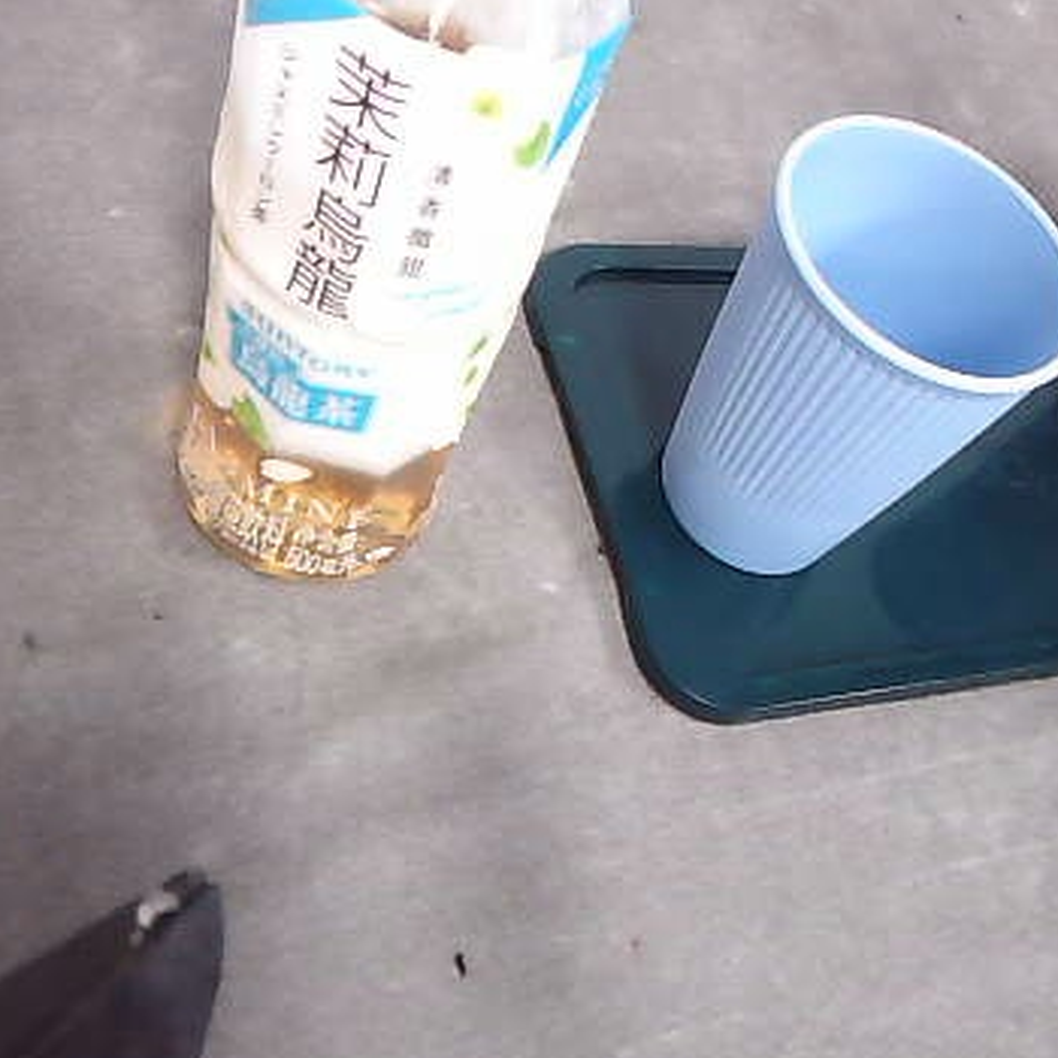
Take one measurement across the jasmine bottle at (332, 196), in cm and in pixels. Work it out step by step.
Real size ≈ 6.3 cm
Edges: (213, 180), (548, 227)
Apparent size = √((548 - 213)² + (227 - 180)²) = 338 px
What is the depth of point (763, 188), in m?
0.487
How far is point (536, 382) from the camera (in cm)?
40.7
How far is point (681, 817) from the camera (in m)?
0.353
